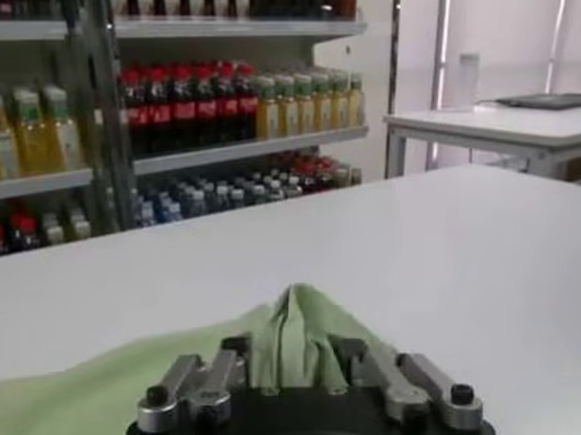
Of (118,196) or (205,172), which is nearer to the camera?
(118,196)

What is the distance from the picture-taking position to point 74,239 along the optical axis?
48.04 inches

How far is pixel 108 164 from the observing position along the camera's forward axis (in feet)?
3.682

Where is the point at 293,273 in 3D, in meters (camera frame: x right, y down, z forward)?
(0.002, 0.055, 0.453)

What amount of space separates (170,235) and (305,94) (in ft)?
3.586

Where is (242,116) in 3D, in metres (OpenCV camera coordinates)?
(-0.149, -0.309, 1.429)

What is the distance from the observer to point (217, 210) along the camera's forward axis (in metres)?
1.444

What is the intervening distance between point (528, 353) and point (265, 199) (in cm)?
122.0

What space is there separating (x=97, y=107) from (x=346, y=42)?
1291 millimetres

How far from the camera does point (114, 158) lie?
1.131 meters

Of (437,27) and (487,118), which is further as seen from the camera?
(437,27)

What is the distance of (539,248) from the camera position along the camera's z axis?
51.4 centimetres

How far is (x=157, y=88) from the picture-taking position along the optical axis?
4.150 ft

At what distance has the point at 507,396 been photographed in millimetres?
293

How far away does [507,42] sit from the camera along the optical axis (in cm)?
298.0

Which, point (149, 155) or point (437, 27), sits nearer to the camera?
point (149, 155)

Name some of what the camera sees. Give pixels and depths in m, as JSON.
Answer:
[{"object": "green cloth", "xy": [28, 418], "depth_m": 0.253}]
